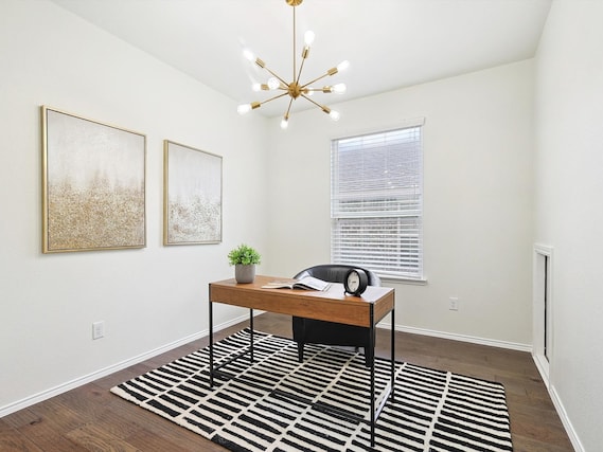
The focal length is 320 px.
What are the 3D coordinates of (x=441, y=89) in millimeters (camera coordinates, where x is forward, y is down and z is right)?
(3498, -1469, 1502)

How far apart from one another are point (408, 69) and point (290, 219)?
227 cm

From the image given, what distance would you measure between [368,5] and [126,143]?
221cm

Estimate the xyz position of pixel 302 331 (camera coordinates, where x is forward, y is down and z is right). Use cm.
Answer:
(280, 92, 1)

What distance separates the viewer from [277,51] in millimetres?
2937

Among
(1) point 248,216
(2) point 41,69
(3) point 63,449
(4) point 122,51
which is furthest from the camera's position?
(1) point 248,216

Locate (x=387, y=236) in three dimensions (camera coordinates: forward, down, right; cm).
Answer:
(381, 12, 101)

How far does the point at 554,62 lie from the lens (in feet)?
7.58

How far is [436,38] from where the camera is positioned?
2766mm

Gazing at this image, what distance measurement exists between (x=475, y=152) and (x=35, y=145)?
3778 millimetres

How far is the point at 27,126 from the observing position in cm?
214

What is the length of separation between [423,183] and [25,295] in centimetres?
363

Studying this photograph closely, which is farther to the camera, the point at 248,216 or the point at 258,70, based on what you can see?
the point at 248,216

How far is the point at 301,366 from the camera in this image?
274 cm

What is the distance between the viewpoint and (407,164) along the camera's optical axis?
12.1 ft

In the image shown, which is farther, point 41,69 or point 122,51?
point 122,51

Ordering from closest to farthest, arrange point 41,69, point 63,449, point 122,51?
point 63,449
point 41,69
point 122,51

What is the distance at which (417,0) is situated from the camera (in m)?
2.30

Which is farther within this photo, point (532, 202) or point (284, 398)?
point (532, 202)

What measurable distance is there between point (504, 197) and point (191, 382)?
3281 mm

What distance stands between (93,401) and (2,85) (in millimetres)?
2166

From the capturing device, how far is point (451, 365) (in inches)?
110

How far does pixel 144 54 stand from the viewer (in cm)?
295
